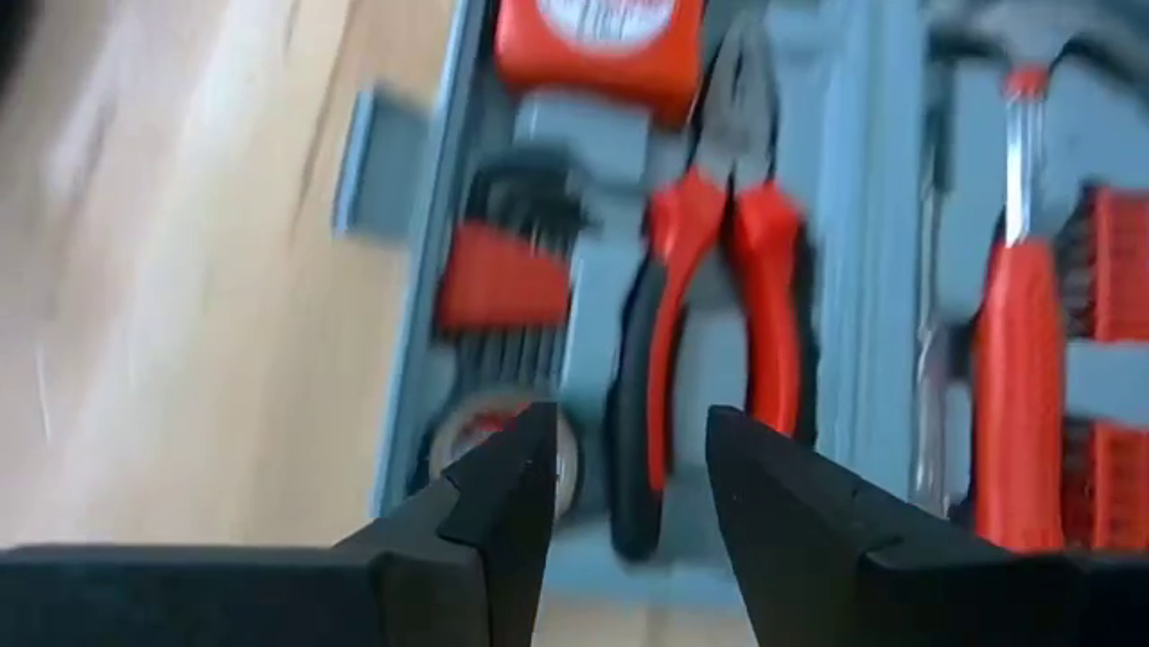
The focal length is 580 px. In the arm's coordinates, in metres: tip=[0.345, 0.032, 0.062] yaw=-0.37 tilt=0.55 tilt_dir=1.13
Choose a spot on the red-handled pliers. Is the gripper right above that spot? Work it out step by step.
Red-handled pliers: at (670, 299)
Spot straight below the gripper: (609, 435)
Error right in the picture ≈ 0.017 m
Error up in the picture ≈ 0.038 m
Picture right, in the arm's axes = (cos(yaw), sin(yaw)) = (cos(-0.37), sin(-0.37)) = (0.932, -0.362)
Picture up, in the arm's axes = (-sin(yaw), cos(yaw)) = (0.362, 0.932)
Move = error right × picture right + error up × picture up = 0.017 × (0.932, -0.362) + 0.038 × (0.362, 0.932) = (0.030, 0.029) m
Goal = tip + move = (0.345, 0.032) + (0.030, 0.029) = (0.375, 0.061) m
Length of the move = √(0.030² + 0.029²) = 0.042 m
Lined up (within 0.02 m)? 0.042 ≥ 0.02, so no
